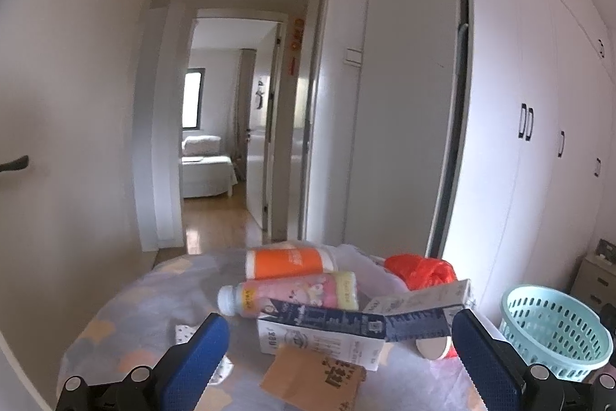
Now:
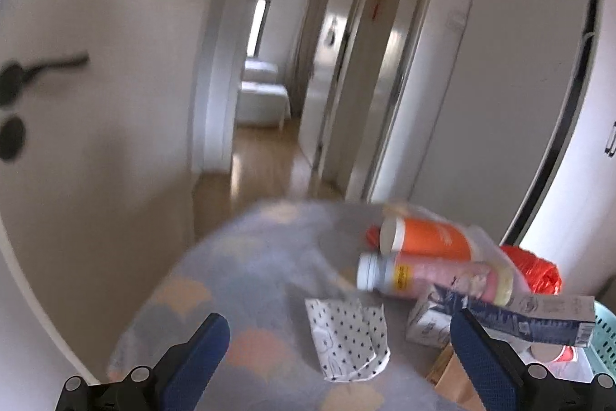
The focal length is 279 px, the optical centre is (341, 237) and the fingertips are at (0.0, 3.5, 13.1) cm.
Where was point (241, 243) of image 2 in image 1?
[141, 292]
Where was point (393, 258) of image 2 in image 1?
[242, 285]
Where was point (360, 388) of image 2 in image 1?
[212, 391]
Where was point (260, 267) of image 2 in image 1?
[153, 307]
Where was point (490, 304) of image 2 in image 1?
[332, 309]
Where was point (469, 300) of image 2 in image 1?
[307, 309]
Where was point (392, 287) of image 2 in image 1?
[243, 309]
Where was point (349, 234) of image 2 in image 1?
[231, 275]
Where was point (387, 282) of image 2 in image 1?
[238, 305]
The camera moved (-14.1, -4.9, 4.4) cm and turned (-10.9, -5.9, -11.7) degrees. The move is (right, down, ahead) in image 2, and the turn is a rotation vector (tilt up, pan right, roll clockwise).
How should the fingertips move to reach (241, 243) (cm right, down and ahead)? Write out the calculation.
Match in image 1: (141, 292)
Lens distortion: too large to triangulate
Estimated depth ≈ 31.9 cm
Right of the camera ≈ -12.0 cm
Down from the camera ≈ 0.7 cm
Offset = (right, down, depth) − fingertips = (-12.0, 0.7, 31.9) − (0.0, 3.5, 13.1) = (-12.0, -2.8, 18.8) cm
If I closed now, would that point be between the fingertips? no
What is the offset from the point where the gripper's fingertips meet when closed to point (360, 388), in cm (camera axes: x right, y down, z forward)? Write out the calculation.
Match in image 1: (212, 391)
Lens distortion: too large to triangulate
Estimated depth ≈ 20.8 cm
Right of the camera ≈ 1.6 cm
Down from the camera ≈ 12.6 cm
Offset = (right, down, depth) − fingertips = (1.6, 12.6, 20.8) − (0.0, 3.5, 13.1) = (1.6, 9.1, 7.7) cm
If I closed now, would that point be between the fingertips? no
